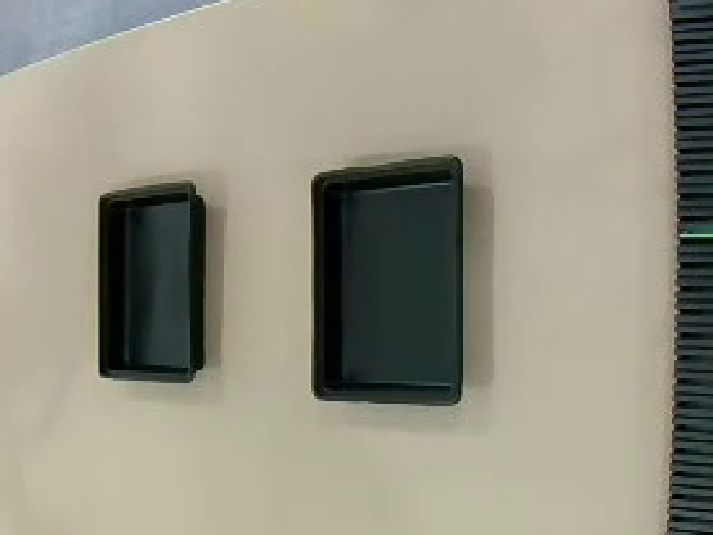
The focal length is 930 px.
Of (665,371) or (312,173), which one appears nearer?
(665,371)

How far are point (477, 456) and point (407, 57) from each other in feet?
1.095

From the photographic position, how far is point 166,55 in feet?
3.050

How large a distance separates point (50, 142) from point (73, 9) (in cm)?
154.6

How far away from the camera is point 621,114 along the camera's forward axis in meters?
0.655

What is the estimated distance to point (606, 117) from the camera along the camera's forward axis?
66.3 cm

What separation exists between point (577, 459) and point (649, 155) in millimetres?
230

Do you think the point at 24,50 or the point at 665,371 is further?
the point at 24,50

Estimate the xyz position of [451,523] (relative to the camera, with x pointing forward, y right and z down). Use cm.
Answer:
(71.3, 7.6, 20.3)

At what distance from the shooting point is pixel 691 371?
1.946 feet

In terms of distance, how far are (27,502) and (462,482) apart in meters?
0.590

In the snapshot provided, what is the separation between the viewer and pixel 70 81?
101.7 cm

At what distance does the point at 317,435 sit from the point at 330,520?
0.075 meters

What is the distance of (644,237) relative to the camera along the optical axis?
2.103ft

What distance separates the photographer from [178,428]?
888 mm

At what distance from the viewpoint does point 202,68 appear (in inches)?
35.40

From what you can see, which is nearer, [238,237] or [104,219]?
[238,237]

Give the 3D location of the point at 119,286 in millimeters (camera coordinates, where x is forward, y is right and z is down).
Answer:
(937, -245, 16)

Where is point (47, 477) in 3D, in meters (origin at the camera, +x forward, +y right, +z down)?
(1.010, -0.361, 0.235)

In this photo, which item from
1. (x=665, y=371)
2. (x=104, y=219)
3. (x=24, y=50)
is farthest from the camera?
(x=24, y=50)

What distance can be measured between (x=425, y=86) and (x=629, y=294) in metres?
0.242

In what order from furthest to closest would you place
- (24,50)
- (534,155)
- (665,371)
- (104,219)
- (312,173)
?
(24,50)
(104,219)
(312,173)
(534,155)
(665,371)

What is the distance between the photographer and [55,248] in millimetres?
1017
